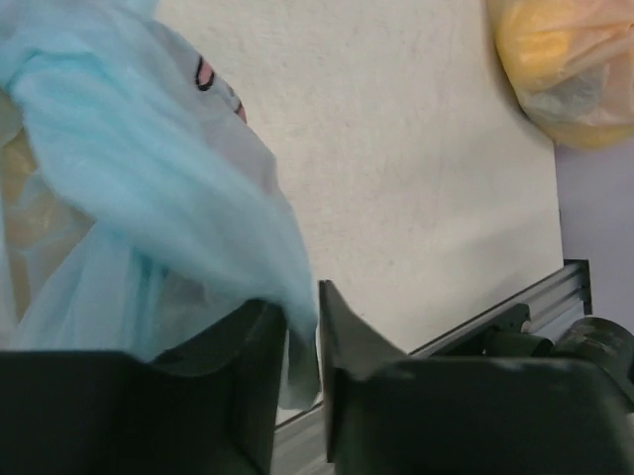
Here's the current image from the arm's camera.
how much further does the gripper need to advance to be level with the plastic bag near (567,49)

about 34.4 cm

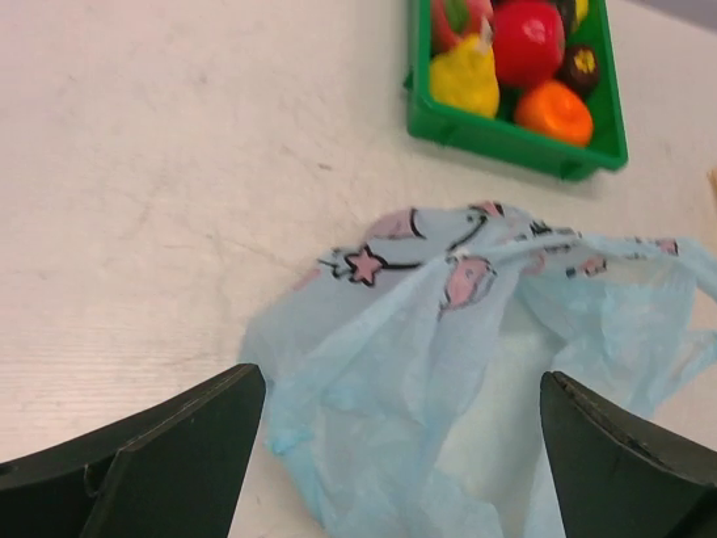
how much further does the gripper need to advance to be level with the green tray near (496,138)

about 37.5 cm

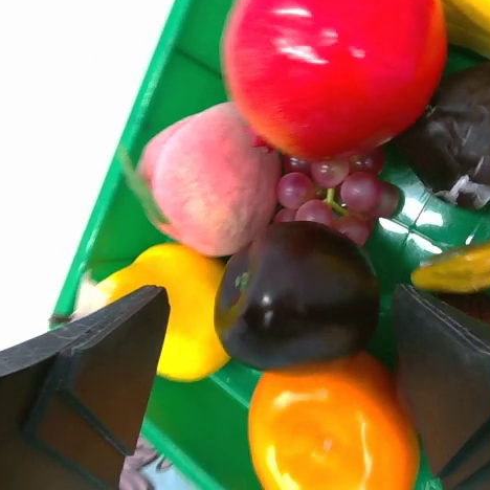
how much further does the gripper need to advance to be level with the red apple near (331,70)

about 3.9 cm

